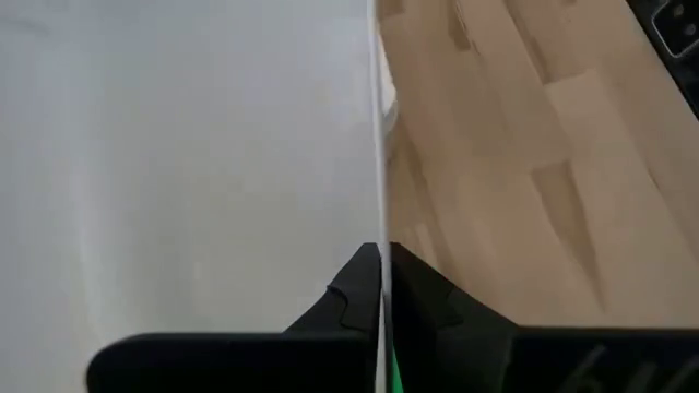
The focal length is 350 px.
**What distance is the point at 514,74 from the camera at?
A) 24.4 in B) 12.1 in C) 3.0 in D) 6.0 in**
B)

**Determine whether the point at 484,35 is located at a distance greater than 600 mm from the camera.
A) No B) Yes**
A)

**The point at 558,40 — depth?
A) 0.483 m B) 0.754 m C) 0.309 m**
C)

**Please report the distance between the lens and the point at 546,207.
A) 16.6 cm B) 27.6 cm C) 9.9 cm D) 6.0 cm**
B)

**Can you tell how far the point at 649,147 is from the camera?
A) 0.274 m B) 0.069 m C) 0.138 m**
A)

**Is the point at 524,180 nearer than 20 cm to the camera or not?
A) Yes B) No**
B)

